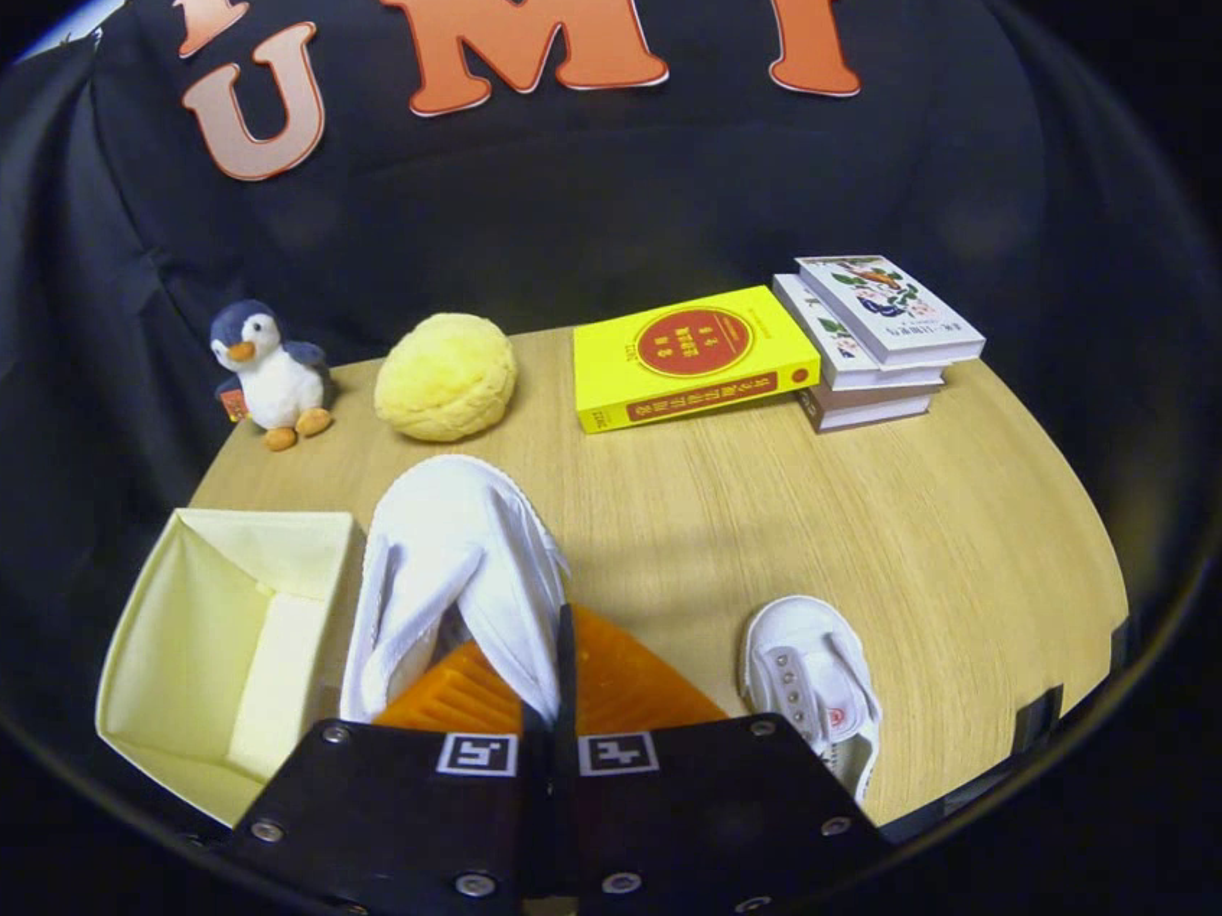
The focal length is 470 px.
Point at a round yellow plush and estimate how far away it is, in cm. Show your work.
Location: (446, 375)
Edges: (377, 378), (517, 378)
Apparent size = 517 - 377 = 140 px
True size: about 14.8 cm
Depth = focal length * true size / apparent size = 470 * 14.8 / 140 = 49.7 cm
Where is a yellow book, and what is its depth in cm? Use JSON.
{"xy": [691, 354], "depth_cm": 46.7}
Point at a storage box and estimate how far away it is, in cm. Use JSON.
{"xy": [222, 657], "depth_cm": 27.8}
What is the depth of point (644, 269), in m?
0.654
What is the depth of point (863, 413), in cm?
39.7
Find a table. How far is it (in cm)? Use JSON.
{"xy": [908, 527], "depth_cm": 30.9}
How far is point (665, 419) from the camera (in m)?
0.469
